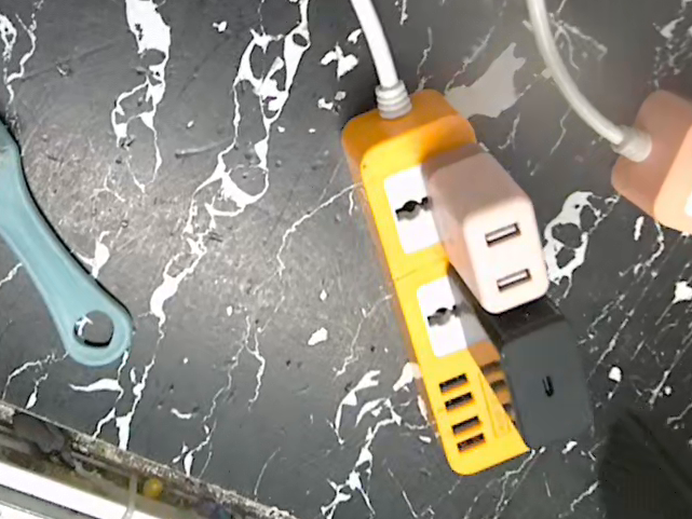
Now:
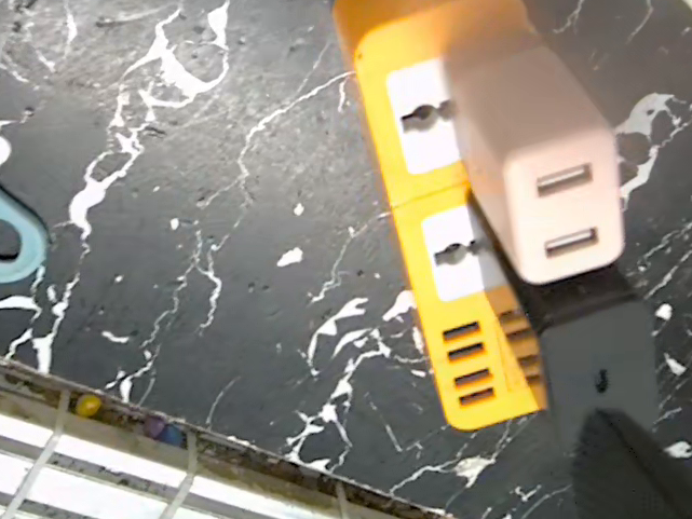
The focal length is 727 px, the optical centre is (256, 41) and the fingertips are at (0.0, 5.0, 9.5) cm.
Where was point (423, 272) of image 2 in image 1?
[420, 332]
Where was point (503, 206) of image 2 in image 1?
[467, 262]
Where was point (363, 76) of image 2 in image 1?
[367, 182]
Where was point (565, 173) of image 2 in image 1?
[503, 230]
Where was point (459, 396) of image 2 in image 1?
[457, 443]
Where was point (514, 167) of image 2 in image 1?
[469, 227]
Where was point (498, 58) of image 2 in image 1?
[456, 161]
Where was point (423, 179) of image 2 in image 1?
[414, 257]
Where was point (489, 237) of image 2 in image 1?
[467, 299]
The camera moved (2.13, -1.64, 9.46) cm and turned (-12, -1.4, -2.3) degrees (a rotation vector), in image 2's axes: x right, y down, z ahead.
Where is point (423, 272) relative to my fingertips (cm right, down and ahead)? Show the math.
In image 1: (420, 332)
Lens distortion: small, but non-square pixels can throw off triangulation
Estimated depth ≈ 23.0 cm
Right of the camera ≈ 5.3 cm
Down from the camera ≈ 6.9 cm
From the fingertips = (right, down, depth) - fingertips = (5.3, 6.9, 23.0) - (0.0, 5.0, 9.5) = (5.3, 1.9, 13.5) cm
Would the fingertips close on that exact spot? no
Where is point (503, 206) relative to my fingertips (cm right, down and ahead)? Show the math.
In image 1: (467, 262)
Lens distortion: small, but non-square pixels can throw off triangulation
Estimated depth ≈ 16.6 cm
Right of the camera ≈ 5.7 cm
Down from the camera ≈ 3.5 cm
From the fingertips = (right, down, depth) - fingertips = (5.7, 3.5, 16.6) - (0.0, 5.0, 9.5) = (5.7, -1.5, 7.1) cm
Would the fingertips close on that exact spot? no
